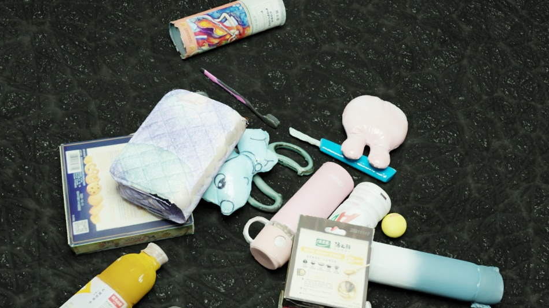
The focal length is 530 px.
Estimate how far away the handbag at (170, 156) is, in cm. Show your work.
Edges: (208, 97), (138, 206)
Real span across the view ≈ 19.6 cm
Span in pixels = sqrt((208 - 138)^2 + (206 - 97)^2) = 130 px
Distance from the camera = focal length * real span / span in pixels = 530 * 19.6 / 130 = 79.9 cm
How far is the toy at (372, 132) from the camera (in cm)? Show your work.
Edges: (376, 96), (376, 168)
Real span across the view ≈ 12.7 cm
Span in pixels = 168 - 96 = 72 px
Distance from the camera = focal length * real span / span in pixels = 530 * 12.7 / 72 = 93.5 cm
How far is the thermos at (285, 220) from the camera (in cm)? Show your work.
Edges: (342, 167), (252, 256)
Real span across the view ≈ 20.1 cm
Span in pixels = sqrt((342 - 252)^2 + (256 - 167)^2) = 127 px
Distance from the camera = focal length * real span / span in pixels = 530 * 20.1 / 127 = 83.9 cm
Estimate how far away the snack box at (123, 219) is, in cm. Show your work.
Edges: (66, 235), (192, 216)
Real span across the view ≈ 20.1 cm
Span in pixels = sqrt((192 - 66)^2 + (235 - 216)^2) = 127 px
Distance from the camera = focal length * real span / span in pixels = 530 * 20.1 / 127 = 83.9 cm
